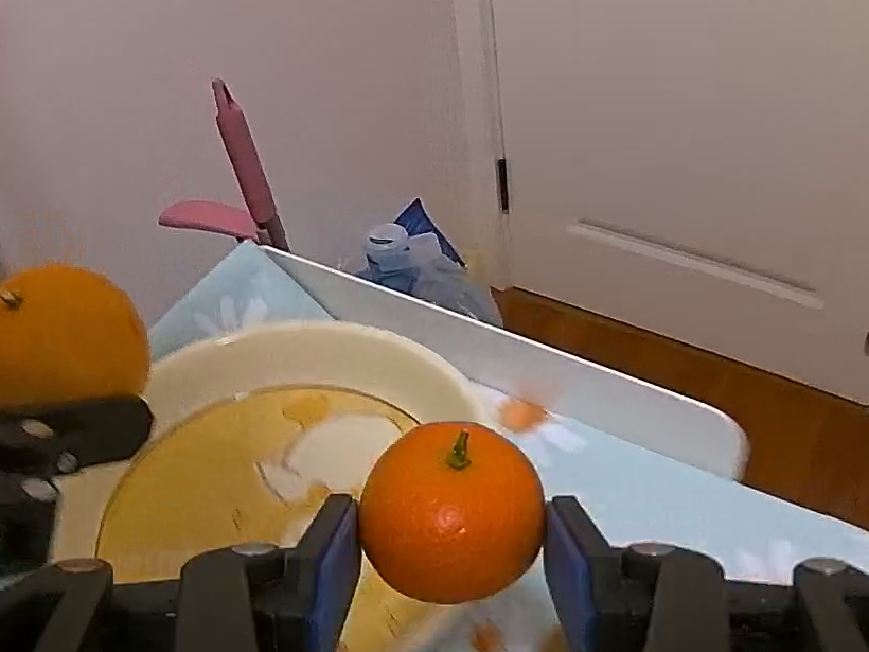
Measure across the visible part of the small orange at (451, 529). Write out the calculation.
Physical span ~ 3.3 cm
Endpoints: (451, 423), (451, 603)
Span in pixels = 603 - 423 = 180 px
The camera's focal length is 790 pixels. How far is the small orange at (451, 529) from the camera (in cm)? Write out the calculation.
Distance = focal length * physical span / span in pixels = 790 * 3.3 / 180 = 14.5 cm
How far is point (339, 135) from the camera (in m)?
1.162
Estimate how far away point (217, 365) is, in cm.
37.7
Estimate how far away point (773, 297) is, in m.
1.277
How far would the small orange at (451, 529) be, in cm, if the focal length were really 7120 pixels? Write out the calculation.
Distance = focal length * physical span / span in pixels = 7120 * 3.3 / 180 = 130.5 cm
